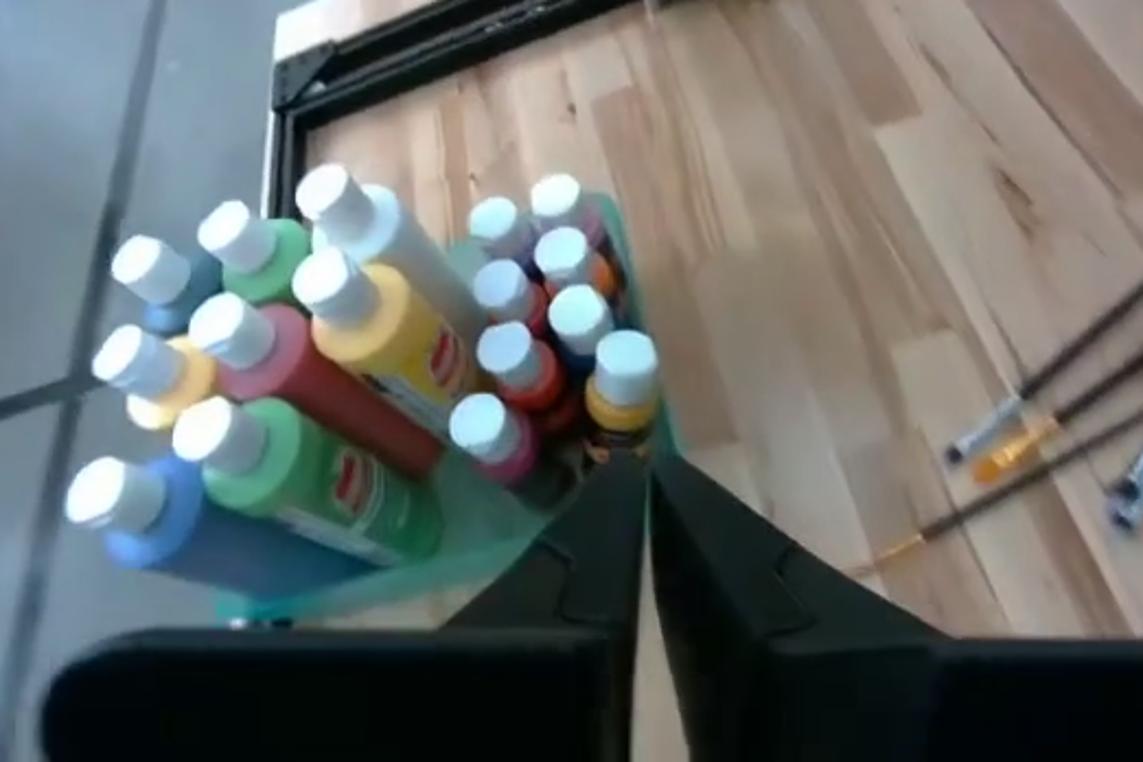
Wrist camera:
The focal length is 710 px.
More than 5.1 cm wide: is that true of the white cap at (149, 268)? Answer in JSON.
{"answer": false}
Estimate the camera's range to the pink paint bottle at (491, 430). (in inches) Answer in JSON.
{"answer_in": 12.2}
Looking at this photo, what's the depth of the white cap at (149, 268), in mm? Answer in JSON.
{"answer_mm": 329}
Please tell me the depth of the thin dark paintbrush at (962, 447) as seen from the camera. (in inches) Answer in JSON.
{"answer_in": 13.5}
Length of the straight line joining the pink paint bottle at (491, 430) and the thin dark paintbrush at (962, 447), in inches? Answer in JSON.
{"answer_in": 8.9}
